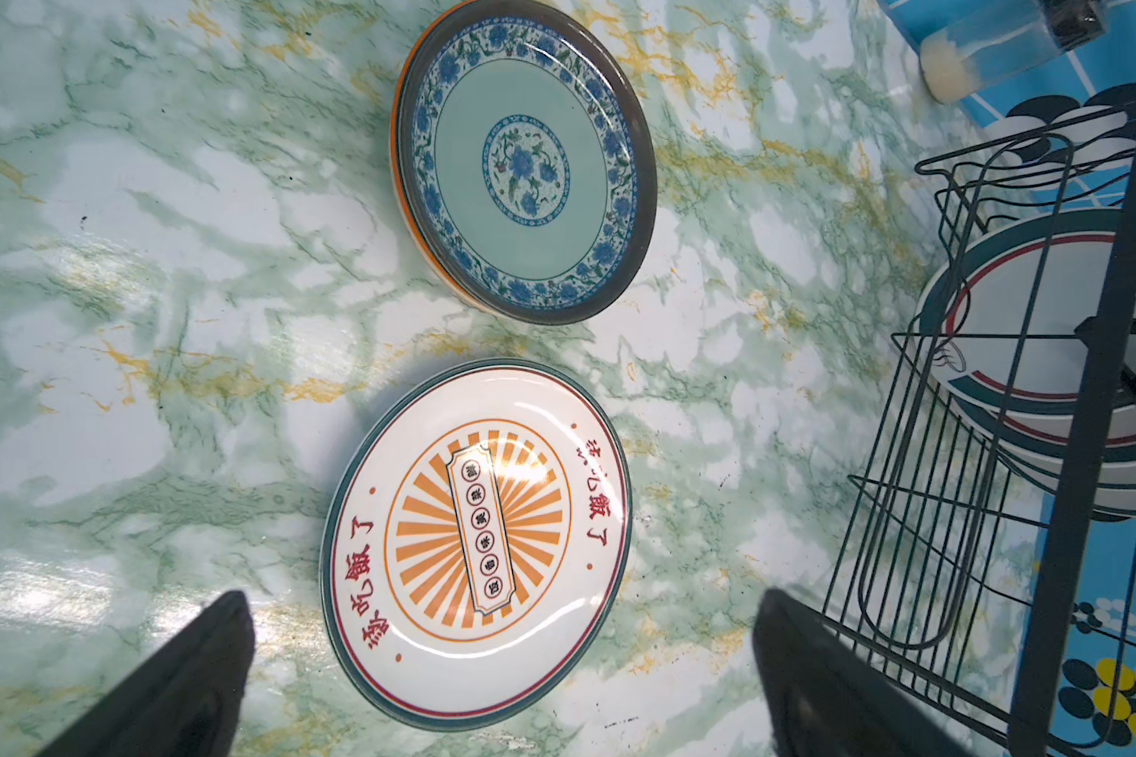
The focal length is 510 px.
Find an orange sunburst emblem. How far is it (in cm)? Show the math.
Pixel: (481, 506)
Edges: (478, 422), (478, 639)
Size in the image = 639 - 422 = 217 px
Actual size ≈ 11.3 cm
Depth = focal length * actual size / size in the image = 510 * 11.3 / 217 = 26.6 cm
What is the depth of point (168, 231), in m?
0.220
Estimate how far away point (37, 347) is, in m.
0.201
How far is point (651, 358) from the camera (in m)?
0.345
